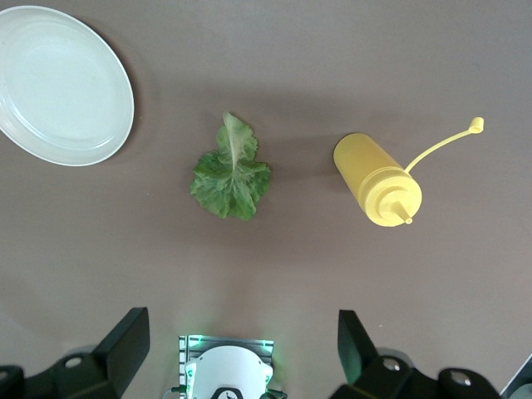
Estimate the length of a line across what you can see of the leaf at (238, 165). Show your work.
Real size ≈ 13.7 cm
Opposite edges: (212, 212), (254, 137)
Size in pixels = √((254 - 212)² + (212 - 137)²) = 86 px
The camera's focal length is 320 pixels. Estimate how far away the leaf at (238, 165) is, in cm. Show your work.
Depth = focal length · real size / size in pixels = 320 · 13.7 / 86 = 51.0 cm
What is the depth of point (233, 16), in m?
0.405
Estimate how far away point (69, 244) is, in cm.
55.6
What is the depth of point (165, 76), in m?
0.436
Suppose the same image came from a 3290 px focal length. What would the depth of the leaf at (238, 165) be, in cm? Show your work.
Depth = focal length · real size / size in pixels = 3290 · 13.7 / 86 = 524.1 cm
